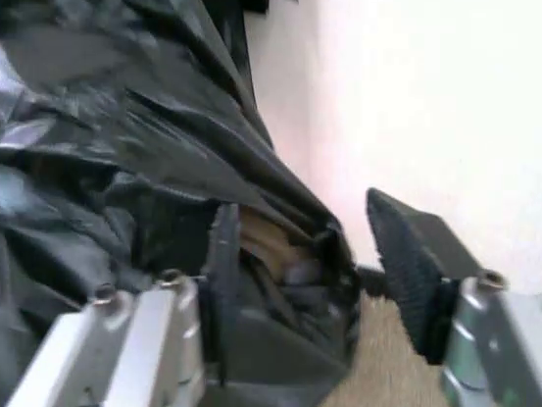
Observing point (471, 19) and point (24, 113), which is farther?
point (471, 19)

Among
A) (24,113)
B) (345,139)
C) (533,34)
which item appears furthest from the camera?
(345,139)

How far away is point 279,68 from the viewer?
0.407m

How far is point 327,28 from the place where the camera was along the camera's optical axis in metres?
0.375

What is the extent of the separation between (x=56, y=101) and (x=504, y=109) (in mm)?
421

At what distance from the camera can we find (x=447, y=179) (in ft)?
1.394

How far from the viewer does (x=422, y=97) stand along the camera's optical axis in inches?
15.05

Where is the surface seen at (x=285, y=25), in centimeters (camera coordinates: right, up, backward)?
(1.7, 15.7, -37.9)

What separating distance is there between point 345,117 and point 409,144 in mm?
86

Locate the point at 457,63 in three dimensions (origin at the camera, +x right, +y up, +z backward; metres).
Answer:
(0.204, 0.115, -0.352)

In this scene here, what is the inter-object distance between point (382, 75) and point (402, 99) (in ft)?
0.112

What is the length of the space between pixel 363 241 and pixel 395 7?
0.902 feet

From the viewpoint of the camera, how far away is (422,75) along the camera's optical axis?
0.369 m

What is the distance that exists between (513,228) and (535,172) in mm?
70

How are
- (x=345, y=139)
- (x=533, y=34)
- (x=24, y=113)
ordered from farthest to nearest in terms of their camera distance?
(x=345, y=139), (x=533, y=34), (x=24, y=113)

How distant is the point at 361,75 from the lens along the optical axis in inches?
15.43

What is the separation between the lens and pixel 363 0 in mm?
351

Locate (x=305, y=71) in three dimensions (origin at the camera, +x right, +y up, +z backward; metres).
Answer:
(0.044, 0.126, -0.406)

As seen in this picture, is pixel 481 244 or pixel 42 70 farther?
pixel 481 244

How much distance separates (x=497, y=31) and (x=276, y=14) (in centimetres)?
23.0

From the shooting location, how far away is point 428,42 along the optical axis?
350 millimetres

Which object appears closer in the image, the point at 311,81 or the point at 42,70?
the point at 42,70

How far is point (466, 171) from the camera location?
41.0cm
